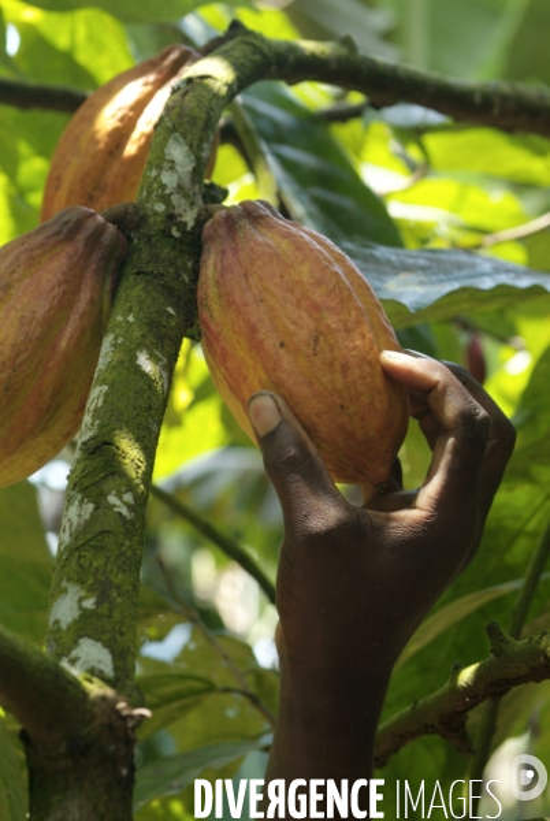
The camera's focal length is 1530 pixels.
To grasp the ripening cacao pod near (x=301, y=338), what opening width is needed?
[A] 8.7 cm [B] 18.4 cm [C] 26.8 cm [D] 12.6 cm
[A] 8.7 cm
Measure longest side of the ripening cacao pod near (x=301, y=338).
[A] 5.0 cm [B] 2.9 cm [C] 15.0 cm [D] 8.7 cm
[C] 15.0 cm
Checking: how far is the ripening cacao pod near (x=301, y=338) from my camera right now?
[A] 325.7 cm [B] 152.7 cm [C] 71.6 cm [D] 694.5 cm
[C] 71.6 cm
